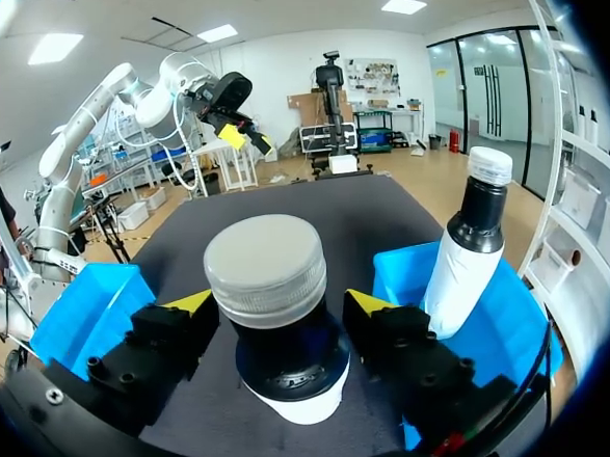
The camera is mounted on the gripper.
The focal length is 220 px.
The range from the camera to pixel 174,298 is 30 centimeters.
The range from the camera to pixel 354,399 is 16 centimeters.
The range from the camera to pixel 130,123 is 308 centimeters.
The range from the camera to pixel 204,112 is 29 centimeters.
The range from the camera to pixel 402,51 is 306 centimeters.
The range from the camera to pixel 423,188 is 224 centimeters.
